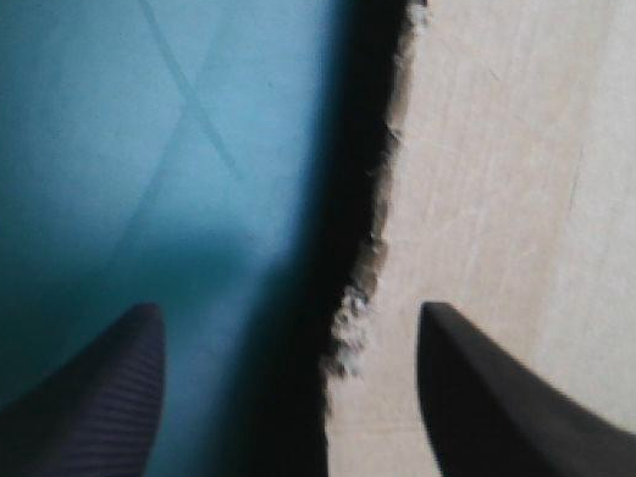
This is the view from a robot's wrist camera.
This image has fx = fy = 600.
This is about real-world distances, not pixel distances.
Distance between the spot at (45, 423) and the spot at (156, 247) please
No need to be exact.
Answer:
70 mm.
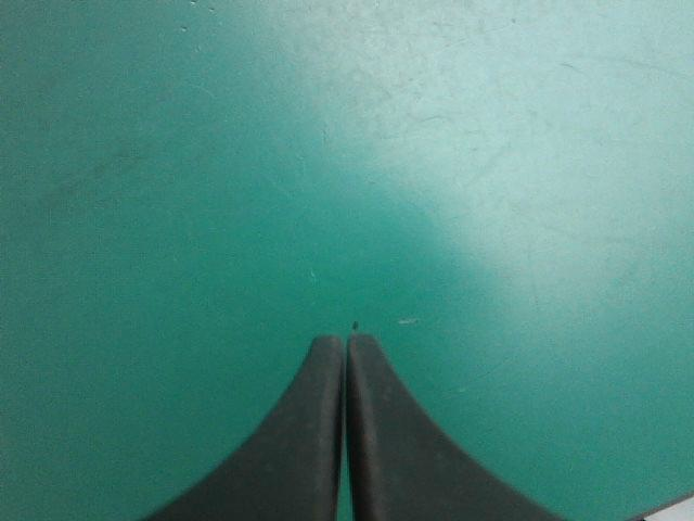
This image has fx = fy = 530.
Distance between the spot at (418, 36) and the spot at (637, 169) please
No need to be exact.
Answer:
112 mm.
